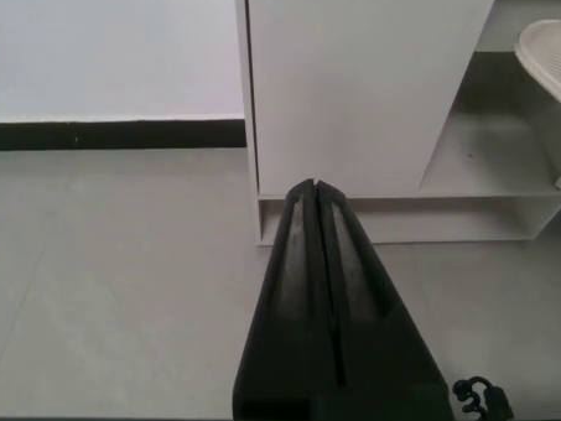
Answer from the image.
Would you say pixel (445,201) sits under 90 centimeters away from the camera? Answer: Yes
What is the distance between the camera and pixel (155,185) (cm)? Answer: I'd say 70 centimeters.
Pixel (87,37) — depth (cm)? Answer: 60 centimeters.
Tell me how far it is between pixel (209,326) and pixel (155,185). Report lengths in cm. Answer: Somewhere around 27 centimeters.
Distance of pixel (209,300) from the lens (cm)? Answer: Approximately 58 centimeters.
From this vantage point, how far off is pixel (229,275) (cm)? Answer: About 60 centimeters from the camera.
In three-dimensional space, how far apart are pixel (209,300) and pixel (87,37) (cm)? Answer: About 43 centimeters.
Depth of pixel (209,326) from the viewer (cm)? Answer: 56 centimeters from the camera.
